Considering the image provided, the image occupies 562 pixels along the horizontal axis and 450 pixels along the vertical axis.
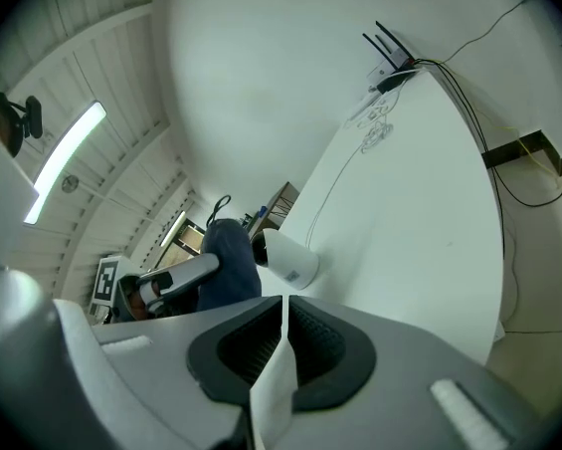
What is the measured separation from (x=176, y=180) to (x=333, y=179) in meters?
4.046

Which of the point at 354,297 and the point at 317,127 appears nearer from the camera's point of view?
the point at 354,297

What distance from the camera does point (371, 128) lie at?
357mm

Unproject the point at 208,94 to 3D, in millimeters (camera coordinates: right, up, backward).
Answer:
(-694, 1217, -1076)

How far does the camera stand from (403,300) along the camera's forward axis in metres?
0.098

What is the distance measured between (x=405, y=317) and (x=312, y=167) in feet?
4.509

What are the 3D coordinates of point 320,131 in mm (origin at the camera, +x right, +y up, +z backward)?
(281, 674, -966)

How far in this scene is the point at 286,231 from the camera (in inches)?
20.10

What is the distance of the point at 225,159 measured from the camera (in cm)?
192.7

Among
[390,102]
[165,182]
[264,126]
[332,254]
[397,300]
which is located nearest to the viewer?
[397,300]

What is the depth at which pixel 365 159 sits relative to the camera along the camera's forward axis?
0.306 m

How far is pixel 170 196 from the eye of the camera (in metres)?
3.180

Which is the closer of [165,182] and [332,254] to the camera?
[332,254]

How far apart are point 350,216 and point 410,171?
11.8cm

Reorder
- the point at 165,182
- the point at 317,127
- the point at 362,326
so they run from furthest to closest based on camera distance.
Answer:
the point at 165,182 > the point at 317,127 > the point at 362,326

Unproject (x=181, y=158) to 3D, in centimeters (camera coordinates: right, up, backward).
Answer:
(-205.2, 134.8, -266.4)

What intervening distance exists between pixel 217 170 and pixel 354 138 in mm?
2350

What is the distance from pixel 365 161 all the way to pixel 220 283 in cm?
36.4

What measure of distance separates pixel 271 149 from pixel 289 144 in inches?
9.46

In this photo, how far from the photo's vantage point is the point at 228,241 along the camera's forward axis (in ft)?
0.597

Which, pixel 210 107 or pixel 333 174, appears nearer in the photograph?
pixel 333 174

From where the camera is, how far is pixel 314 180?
1.925 feet

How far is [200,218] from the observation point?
4.304m
